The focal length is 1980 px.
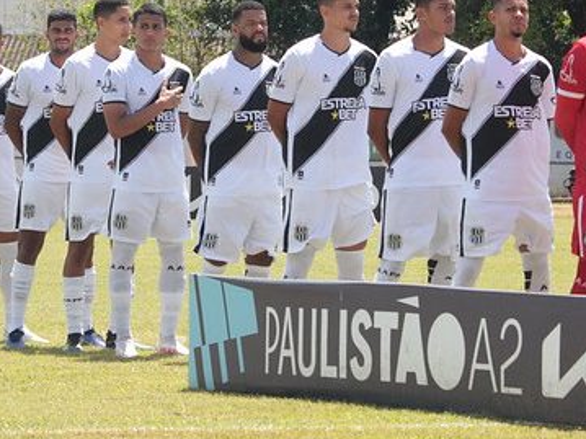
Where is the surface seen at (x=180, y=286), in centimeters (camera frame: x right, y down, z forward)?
(-82, 49, 1436)

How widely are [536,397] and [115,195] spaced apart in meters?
5.03

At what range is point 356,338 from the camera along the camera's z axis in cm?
1066

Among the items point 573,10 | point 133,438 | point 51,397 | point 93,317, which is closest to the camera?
point 133,438

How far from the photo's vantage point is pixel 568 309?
31.9 ft

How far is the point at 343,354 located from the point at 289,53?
347 cm

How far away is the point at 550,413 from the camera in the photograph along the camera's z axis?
9773 mm

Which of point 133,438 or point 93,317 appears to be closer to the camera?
point 133,438

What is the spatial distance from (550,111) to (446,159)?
79 cm

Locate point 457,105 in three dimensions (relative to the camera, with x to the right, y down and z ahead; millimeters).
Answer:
(1077, -747, 12973)

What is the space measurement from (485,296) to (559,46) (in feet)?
155

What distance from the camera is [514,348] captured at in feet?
32.6

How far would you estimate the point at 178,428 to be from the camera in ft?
31.7

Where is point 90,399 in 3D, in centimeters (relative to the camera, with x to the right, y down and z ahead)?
(-113, 100, 1103)

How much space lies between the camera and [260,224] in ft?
45.7

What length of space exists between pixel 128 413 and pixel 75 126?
4639 mm

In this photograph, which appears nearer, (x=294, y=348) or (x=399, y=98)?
(x=294, y=348)

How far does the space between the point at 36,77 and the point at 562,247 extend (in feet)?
55.2

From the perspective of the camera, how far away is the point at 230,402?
35.3ft

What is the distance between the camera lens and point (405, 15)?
64092 mm

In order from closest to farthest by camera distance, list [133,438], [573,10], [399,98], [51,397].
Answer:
[133,438]
[51,397]
[399,98]
[573,10]

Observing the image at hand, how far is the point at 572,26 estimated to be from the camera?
185 feet

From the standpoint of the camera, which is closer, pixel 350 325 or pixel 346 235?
pixel 350 325
